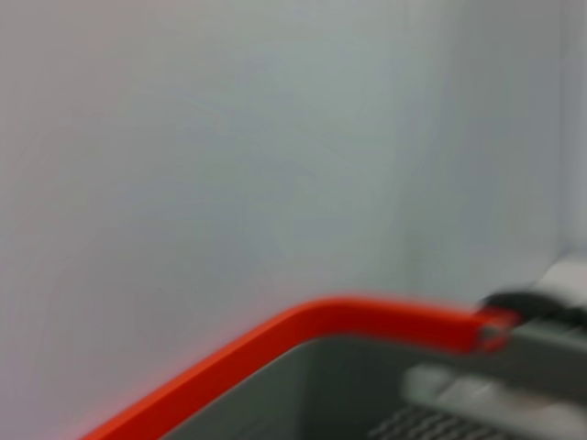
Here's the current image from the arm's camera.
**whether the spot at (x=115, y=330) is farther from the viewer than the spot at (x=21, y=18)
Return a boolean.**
True

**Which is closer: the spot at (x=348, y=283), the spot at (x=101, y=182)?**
The spot at (x=101, y=182).

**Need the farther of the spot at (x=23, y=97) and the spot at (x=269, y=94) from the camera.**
The spot at (x=269, y=94).

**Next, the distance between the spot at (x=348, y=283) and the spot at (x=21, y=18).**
Approx. 29.6 cm.

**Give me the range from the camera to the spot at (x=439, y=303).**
Approx. 57.0 cm.

